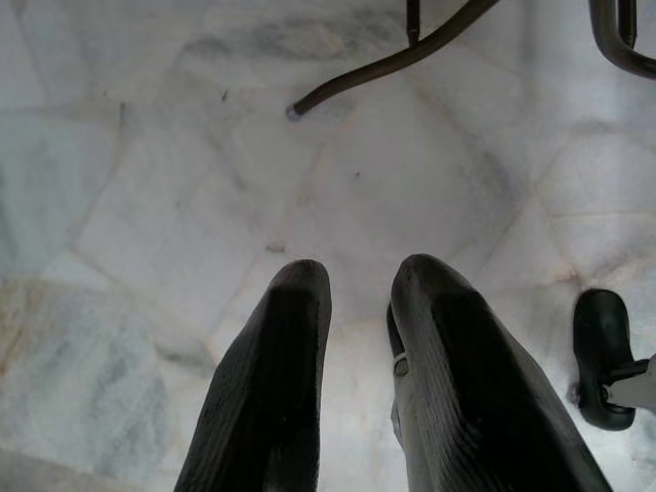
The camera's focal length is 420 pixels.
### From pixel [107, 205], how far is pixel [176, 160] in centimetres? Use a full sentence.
Measured point to point, pixel [107, 205] and pixel [176, 160] are 16.2 cm apart.

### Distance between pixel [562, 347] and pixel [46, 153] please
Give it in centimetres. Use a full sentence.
The Euclidean distance from pixel [562, 347] to pixel [46, 153] measures 98.2 cm.

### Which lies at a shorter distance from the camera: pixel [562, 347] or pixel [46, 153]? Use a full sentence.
In this photo, of pixel [562, 347] and pixel [46, 153], the one closer to the camera is pixel [562, 347].

